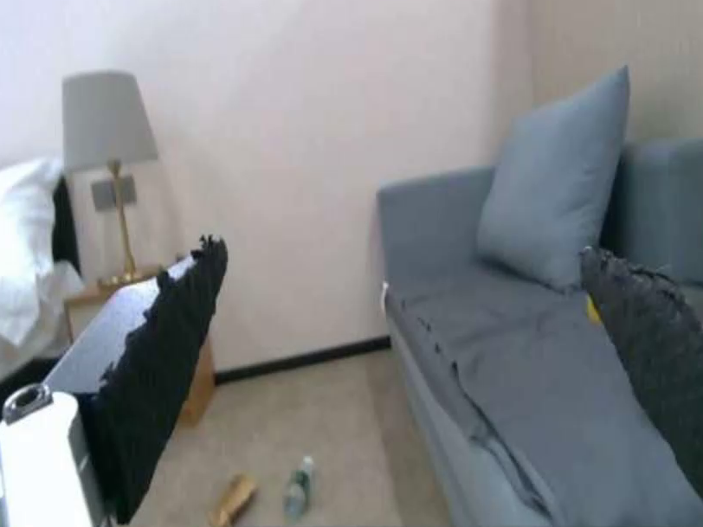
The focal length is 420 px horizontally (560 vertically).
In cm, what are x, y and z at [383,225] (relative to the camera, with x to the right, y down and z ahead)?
(14.0, -12.3, 180.5)

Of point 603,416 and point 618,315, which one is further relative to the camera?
point 603,416

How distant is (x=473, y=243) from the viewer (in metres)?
1.77

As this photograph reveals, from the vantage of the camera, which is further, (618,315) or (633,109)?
(633,109)

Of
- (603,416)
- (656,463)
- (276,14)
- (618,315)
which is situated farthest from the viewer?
(276,14)

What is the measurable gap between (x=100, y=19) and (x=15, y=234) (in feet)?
2.43

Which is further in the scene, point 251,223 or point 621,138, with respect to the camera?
point 251,223

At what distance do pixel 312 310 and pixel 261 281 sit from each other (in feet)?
0.82

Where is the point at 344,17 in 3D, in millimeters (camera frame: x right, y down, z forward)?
(-32, -811, 1835)

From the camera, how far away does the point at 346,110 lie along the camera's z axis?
188.6cm

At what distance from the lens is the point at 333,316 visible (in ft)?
6.50

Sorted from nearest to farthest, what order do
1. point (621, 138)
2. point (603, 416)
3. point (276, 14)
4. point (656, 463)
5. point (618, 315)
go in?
point (618, 315), point (656, 463), point (603, 416), point (621, 138), point (276, 14)

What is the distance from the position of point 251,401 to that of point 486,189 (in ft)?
3.90

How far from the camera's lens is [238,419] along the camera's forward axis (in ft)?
5.38

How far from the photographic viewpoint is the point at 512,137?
159.7 cm

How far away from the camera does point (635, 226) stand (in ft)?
3.81

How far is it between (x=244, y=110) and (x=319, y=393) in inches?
38.36

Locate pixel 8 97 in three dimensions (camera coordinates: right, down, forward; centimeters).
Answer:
(-144.6, -52.6, 180.6)

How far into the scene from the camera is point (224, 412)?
67.72 inches

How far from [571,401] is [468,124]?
1423 millimetres

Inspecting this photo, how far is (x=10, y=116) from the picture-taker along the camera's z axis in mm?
1817

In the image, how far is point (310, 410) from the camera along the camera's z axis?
63.31 inches

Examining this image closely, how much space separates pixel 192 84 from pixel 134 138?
1.159 feet
